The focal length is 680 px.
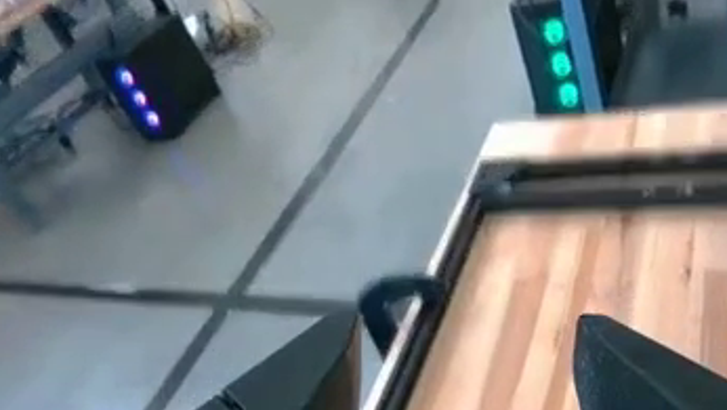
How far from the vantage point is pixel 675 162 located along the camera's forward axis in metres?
0.71

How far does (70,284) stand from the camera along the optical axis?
292.8 cm

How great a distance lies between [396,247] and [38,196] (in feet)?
7.81

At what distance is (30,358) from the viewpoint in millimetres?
2588

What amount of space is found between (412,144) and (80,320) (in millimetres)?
1460

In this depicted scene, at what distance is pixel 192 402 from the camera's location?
2.07 metres

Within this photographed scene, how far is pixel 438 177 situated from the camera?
2.55m

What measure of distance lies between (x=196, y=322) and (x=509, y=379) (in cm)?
193.5

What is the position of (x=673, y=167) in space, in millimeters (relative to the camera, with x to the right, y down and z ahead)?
(334, -41, 708)

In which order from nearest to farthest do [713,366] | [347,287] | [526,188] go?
[713,366] < [526,188] < [347,287]

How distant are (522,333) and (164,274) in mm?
2278

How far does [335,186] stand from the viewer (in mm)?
2762

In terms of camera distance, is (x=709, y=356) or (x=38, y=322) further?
(x=38, y=322)

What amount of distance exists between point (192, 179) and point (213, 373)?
4.437ft

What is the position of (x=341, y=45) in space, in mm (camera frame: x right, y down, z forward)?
(-116, -901, 3913)

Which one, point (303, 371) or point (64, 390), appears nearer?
point (303, 371)

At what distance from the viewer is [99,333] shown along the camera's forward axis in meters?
2.56

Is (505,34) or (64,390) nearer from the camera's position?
(64,390)

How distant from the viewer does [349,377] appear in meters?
0.09

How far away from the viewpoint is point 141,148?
3.82m

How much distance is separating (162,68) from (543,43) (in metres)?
2.22

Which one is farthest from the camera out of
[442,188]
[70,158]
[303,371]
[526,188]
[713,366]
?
[70,158]

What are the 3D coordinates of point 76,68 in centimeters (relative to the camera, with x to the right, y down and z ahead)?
(-146.2, -69.8, 363.7)
